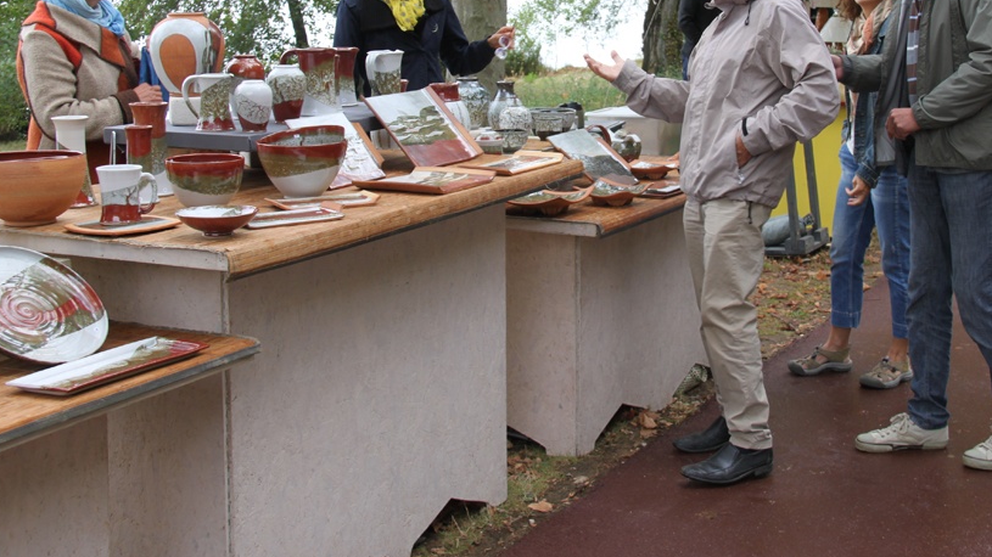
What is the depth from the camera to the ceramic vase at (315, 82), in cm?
352.3
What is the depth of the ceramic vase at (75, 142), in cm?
306.6
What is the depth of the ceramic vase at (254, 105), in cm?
317.8
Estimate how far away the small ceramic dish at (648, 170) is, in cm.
480.1
